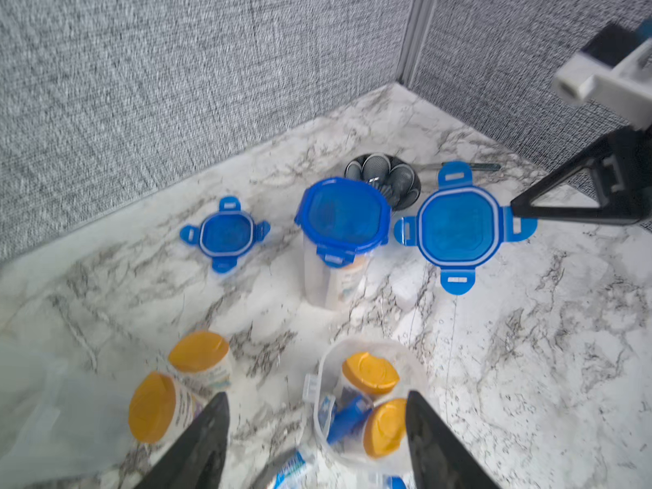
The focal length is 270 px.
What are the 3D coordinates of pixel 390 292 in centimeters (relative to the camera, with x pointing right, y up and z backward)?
(8.5, -6.0, -36.6)

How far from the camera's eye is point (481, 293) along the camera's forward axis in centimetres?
38.1

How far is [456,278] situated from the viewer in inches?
10.98

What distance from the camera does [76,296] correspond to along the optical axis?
31.4cm

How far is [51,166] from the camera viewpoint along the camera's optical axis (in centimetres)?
34.1

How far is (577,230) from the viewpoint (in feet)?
1.52

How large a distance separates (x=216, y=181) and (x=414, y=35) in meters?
0.56

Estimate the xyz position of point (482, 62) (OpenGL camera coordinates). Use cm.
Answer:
(32.8, 36.0, -60.2)

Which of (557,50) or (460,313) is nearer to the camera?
(460,313)

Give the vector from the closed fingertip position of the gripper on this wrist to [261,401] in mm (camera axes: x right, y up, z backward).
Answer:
(-63, -103, -187)

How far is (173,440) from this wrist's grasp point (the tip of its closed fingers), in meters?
0.18

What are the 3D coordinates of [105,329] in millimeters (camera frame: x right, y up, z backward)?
(-254, -91, -299)

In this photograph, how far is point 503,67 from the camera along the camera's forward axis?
1.904 ft

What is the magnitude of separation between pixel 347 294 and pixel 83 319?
307mm

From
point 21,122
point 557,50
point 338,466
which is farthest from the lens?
point 557,50

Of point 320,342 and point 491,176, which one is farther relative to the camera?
point 491,176

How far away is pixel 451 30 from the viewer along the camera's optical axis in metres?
0.62

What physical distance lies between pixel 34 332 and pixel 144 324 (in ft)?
0.38

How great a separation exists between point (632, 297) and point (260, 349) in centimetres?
51.3

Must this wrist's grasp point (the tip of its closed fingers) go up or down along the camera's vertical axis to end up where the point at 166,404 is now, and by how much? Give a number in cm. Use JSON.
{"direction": "down", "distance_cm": 5.2}

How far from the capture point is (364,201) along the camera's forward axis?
255mm

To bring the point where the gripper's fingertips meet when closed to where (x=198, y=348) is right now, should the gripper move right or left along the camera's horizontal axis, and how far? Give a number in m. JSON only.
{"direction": "left", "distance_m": 0.090}

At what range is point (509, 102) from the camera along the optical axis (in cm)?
59.8

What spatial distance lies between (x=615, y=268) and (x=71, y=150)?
30.94 inches

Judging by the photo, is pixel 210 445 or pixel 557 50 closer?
pixel 210 445

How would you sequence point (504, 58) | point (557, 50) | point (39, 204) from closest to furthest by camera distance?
point (39, 204) → point (557, 50) → point (504, 58)

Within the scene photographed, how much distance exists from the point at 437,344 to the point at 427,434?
0.949ft
